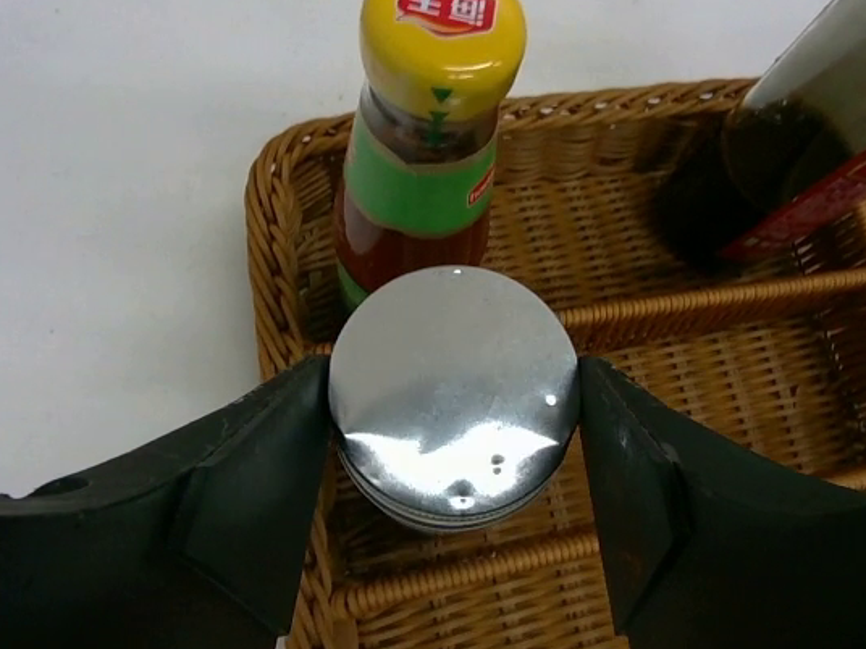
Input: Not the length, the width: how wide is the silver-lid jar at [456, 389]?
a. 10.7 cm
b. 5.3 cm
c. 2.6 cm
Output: b
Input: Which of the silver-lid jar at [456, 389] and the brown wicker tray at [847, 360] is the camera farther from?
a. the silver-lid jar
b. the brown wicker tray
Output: b
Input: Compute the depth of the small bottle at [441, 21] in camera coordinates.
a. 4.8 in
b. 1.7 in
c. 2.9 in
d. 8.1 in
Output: a
